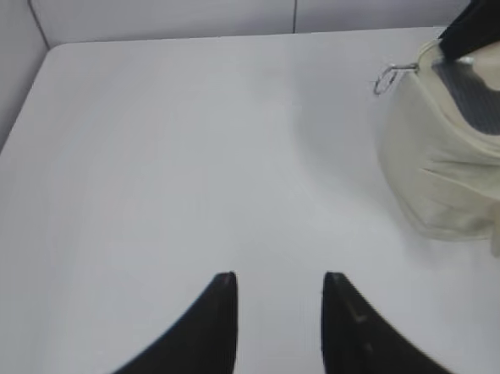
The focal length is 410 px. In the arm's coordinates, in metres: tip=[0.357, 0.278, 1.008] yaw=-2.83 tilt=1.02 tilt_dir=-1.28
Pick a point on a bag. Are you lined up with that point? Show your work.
Bag: pixel (457, 169)
Spot straight below the gripper: below the picture
Offset right in the picture ≈ 0.158 m
Offset up in the picture ≈ 0.188 m
Picture right, in the arm's axes = (cos(yaw), sin(yaw)) = (cos(-2.83), sin(-2.83)) = (-0.952, -0.307)
Picture up, in the arm's axes = (-sin(yaw), cos(yaw)) = (0.307, -0.952)
Move = offset right * picture right + offset up * picture up = 0.158 * (-0.952, -0.307) + 0.188 * (0.307, -0.952) = (-0.093, -0.227) m
New position = tip + move = (0.357, 0.278) + (-0.093, -0.227) = (0.264, 0.051) m
Distance to move = sqrt((-0.093)^2 + (-0.227)^2) = 0.245 m
Lined up (within 0.02 m)? 0.245 >= 0.02, so no
